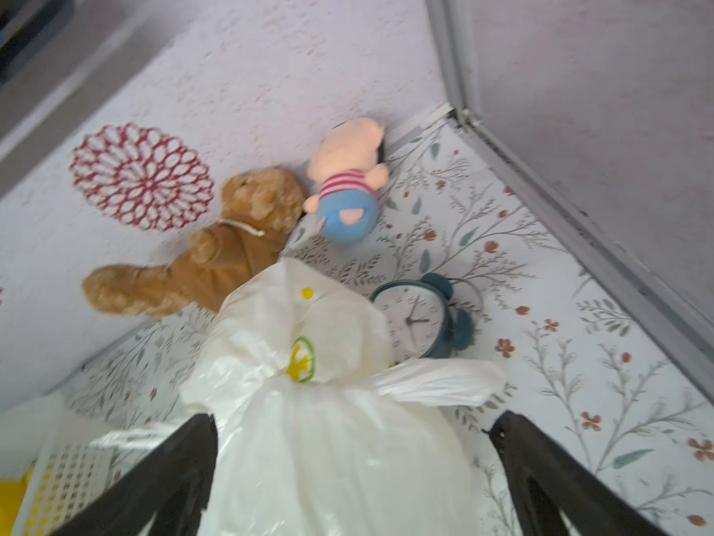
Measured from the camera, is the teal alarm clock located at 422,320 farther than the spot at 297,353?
yes

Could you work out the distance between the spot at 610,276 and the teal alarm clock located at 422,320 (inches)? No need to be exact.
7 in

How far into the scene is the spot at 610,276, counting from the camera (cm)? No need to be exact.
29 cm

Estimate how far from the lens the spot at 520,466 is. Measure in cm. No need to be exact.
9 cm

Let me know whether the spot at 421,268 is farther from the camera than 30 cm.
yes

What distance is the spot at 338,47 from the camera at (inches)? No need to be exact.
16 in

